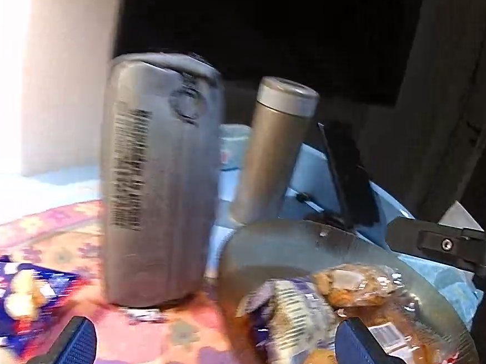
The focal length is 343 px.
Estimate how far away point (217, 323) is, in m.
0.301
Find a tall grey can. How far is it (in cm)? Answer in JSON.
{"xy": [159, 181], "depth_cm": 24.0}
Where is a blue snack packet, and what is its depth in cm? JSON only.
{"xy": [15, 297], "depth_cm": 23.1}
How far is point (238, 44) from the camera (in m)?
0.457
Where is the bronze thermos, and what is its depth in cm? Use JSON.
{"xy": [272, 153], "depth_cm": 39.8}
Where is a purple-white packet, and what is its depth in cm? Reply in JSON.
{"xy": [291, 319], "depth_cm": 25.4}
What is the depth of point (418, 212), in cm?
204.2
